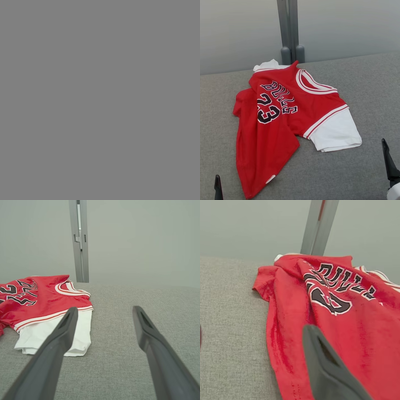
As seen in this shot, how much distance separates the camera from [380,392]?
243 millimetres

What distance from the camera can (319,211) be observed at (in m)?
0.779

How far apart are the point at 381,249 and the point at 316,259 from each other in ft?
1.553

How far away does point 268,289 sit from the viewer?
353 millimetres

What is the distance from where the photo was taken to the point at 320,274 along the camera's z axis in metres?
0.428

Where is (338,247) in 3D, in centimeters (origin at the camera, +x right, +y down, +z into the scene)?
(11.4, -16.3, 84.6)

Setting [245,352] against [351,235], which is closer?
[245,352]

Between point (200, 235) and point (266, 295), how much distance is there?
49.5cm

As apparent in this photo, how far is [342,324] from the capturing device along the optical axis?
1.040ft

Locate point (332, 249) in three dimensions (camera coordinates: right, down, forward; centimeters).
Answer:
(9.5, -15.7, 84.5)

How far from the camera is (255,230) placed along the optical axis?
760 mm

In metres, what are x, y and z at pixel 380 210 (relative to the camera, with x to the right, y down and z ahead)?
(0.225, -0.260, 0.813)

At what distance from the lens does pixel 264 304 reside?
0.336 metres

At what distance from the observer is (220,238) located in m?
0.748

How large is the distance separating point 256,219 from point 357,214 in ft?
0.965

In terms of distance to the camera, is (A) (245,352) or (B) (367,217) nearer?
(A) (245,352)

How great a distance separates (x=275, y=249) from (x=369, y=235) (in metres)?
0.291

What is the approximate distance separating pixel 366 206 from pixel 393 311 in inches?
20.24

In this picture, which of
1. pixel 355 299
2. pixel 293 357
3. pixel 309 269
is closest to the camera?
pixel 293 357

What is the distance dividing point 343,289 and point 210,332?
0.712 ft

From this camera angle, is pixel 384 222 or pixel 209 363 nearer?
pixel 209 363

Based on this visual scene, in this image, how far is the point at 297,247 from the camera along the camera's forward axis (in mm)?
816

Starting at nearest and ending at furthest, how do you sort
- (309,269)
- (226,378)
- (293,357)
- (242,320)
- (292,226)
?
(226,378) < (293,357) < (242,320) < (309,269) < (292,226)
